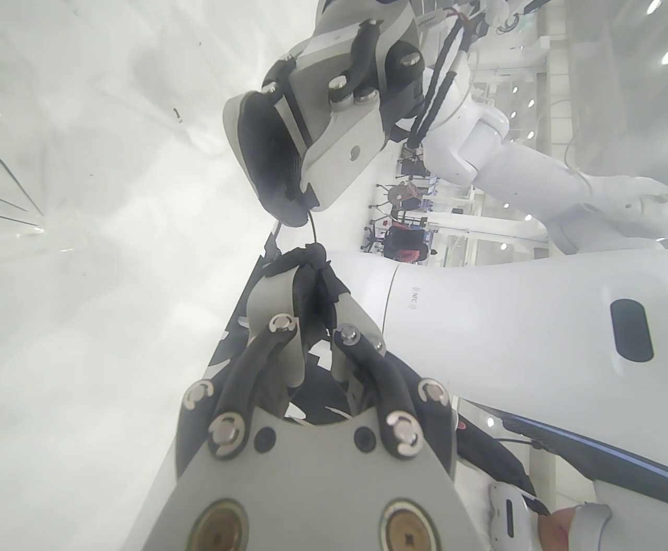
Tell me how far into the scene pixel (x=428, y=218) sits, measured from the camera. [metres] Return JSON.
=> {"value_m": 4.139}
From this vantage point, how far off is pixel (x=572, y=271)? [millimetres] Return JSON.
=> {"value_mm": 314}
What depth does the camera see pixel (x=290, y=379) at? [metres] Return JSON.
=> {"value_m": 0.098}
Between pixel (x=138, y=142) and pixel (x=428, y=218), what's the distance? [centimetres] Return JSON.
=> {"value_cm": 453.2}
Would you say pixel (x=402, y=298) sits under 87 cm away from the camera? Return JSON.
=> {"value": true}
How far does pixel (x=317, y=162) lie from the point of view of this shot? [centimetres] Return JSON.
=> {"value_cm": 9.3}
